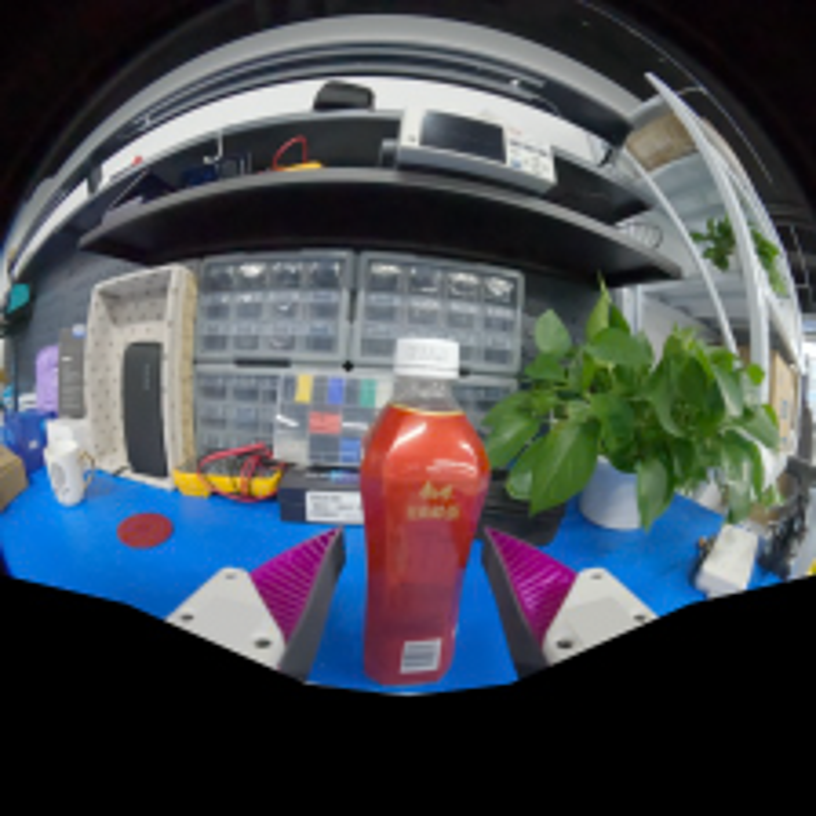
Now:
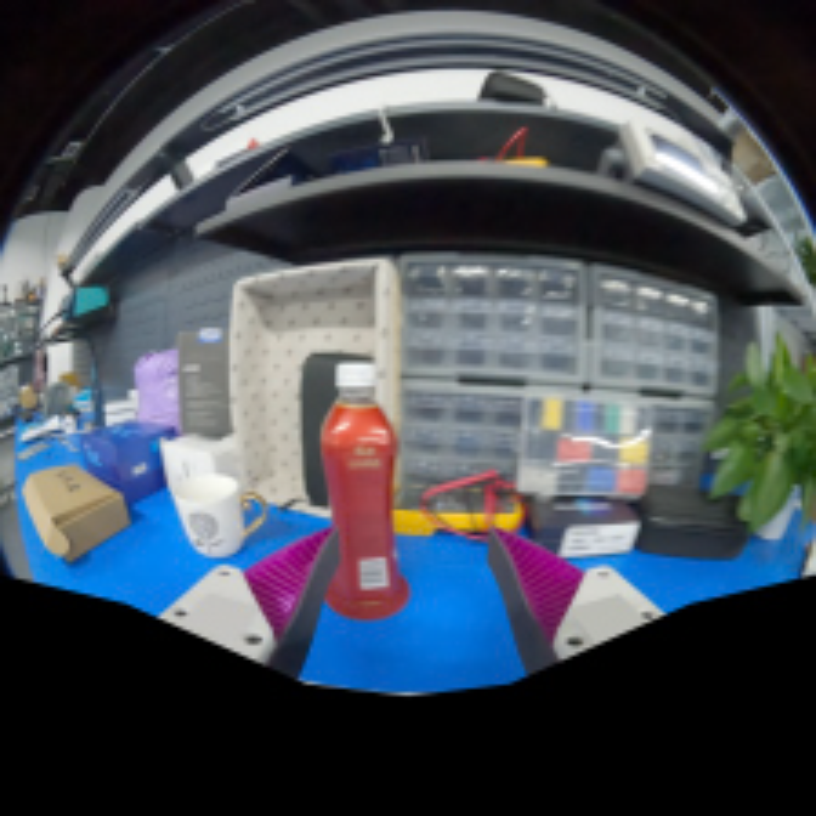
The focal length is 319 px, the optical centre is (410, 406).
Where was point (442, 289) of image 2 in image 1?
[231, 284]
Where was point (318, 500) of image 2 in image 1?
[138, 468]
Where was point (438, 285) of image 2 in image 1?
[230, 282]
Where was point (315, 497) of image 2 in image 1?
[136, 465]
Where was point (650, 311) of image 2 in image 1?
[425, 291]
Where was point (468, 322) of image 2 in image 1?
[246, 312]
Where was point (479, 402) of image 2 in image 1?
[251, 381]
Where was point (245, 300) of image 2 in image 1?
[99, 301]
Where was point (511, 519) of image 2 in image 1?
[268, 483]
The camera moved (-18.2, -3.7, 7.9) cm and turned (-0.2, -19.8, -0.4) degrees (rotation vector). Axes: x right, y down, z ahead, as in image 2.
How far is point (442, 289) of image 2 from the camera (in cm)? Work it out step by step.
In image 1: (231, 284)
Lens distortion: too large to triangulate
Depth ≈ 44.1 cm
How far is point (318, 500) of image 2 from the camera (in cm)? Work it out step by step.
In image 1: (138, 468)
Lens distortion: too large to triangulate
Depth ≈ 44.5 cm
